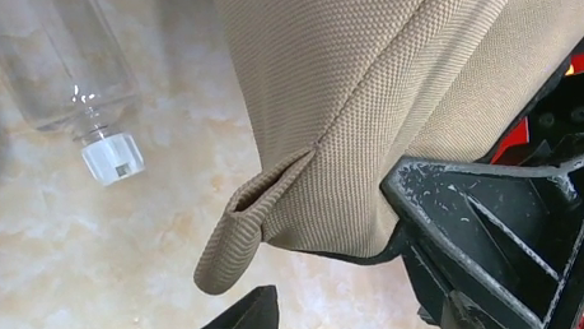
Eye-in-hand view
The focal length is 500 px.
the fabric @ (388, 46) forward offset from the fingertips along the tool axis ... 0.022 m
